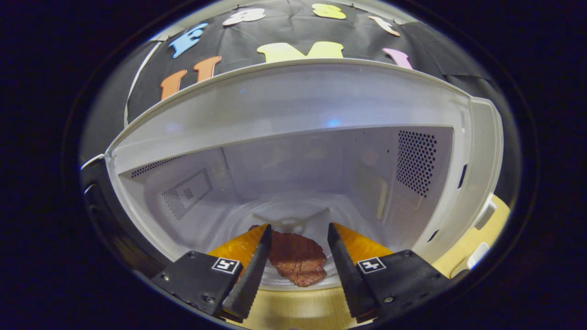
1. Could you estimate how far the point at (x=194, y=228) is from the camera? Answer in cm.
16.9 cm
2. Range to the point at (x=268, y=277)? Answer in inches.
5.2 in
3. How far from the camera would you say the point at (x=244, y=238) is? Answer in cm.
10.9 cm
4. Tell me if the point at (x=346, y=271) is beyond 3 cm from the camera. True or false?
True
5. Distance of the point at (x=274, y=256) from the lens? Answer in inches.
5.9 in
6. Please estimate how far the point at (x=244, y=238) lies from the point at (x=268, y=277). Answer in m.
0.090 m
